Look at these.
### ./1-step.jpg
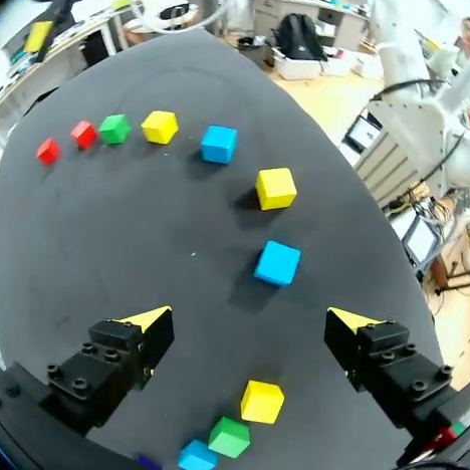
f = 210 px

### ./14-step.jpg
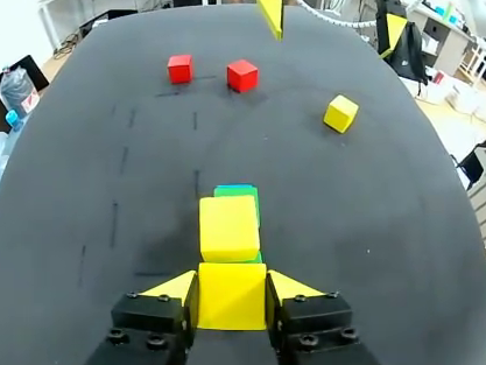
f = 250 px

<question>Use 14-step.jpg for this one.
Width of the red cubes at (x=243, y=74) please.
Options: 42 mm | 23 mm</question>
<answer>42 mm</answer>
